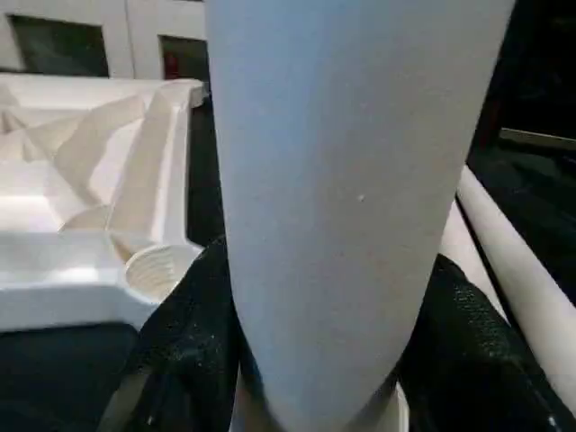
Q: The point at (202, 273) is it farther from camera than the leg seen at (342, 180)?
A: yep
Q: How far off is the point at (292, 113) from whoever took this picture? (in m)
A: 0.046 m
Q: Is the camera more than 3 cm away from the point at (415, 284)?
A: yep
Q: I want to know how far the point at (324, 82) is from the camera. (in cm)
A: 4.4 cm
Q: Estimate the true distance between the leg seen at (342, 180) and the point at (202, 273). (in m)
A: 0.041 m
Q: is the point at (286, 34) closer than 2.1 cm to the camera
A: nope
